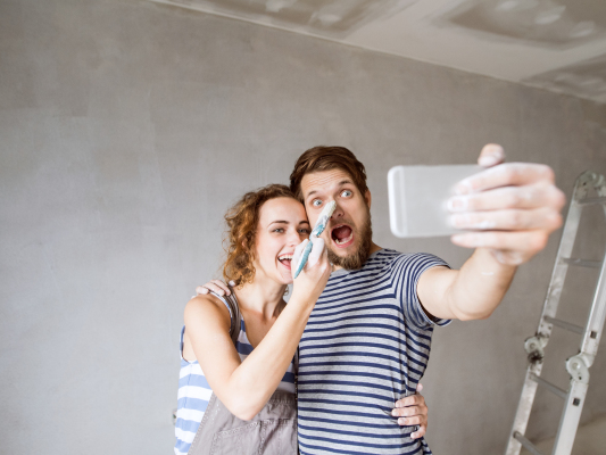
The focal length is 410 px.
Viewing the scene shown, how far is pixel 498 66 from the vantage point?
2.77 meters

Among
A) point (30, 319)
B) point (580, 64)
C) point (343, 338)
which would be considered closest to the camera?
point (343, 338)

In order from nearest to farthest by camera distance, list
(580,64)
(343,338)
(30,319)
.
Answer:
(343,338) → (30,319) → (580,64)

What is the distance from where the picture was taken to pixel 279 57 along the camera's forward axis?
2.11 meters

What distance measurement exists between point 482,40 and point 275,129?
1.34 metres

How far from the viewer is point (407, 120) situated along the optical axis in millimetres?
2578

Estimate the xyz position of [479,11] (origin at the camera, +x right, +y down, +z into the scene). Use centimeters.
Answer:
(88, -107, 205)

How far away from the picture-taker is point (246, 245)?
4.37 feet

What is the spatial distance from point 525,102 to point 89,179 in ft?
9.82

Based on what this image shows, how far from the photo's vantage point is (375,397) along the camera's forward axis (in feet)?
3.42

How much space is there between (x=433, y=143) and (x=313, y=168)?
5.30 ft

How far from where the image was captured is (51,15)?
5.31ft

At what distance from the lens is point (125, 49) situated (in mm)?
1743

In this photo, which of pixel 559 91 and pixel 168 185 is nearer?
pixel 168 185

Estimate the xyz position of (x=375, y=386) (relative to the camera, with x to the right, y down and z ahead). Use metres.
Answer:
(0.18, 0.40, 1.04)

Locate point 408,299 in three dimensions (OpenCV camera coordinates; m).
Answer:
(0.26, 0.18, 1.02)

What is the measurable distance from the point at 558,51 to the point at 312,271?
8.48ft

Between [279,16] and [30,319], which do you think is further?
[279,16]

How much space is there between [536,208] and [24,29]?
186 cm

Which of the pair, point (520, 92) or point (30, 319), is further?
point (520, 92)

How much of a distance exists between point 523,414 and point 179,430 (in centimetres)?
190

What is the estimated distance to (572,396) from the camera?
1.79m

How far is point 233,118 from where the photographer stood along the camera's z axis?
77.7 inches
